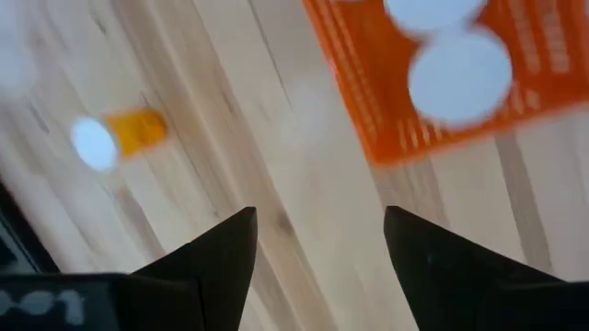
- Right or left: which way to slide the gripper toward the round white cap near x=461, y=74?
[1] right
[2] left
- 1
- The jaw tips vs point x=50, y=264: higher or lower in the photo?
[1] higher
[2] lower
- 1
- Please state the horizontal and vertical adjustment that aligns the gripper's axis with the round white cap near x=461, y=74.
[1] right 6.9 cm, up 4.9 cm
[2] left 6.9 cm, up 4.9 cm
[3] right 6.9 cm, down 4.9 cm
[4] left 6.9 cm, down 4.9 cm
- 1
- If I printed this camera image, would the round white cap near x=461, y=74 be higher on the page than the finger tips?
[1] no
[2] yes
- 2
